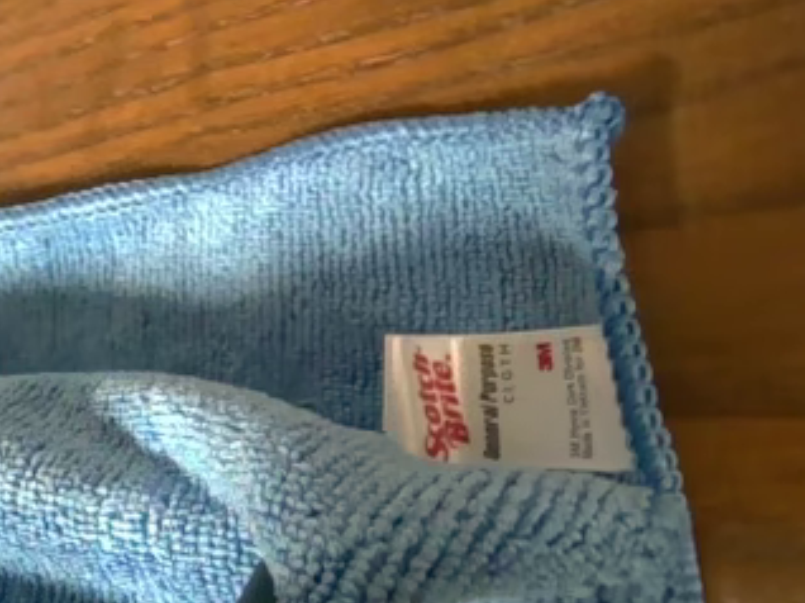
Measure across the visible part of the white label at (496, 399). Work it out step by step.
Actual span ≈ 3.3 cm
Edge pixels: (386, 399), (616, 399)
Span in pixels = 616 - 386 = 230 px
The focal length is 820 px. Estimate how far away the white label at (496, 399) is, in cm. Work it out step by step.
Depth = focal length × actual span / span in pixels = 820 × 3.3 / 230 = 11.8 cm
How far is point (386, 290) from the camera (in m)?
0.129
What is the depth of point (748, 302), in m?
0.113
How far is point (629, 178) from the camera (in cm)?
12.0
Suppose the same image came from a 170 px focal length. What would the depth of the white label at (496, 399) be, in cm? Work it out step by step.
Depth = focal length × actual span / span in pixels = 170 × 3.3 / 230 = 2.4 cm
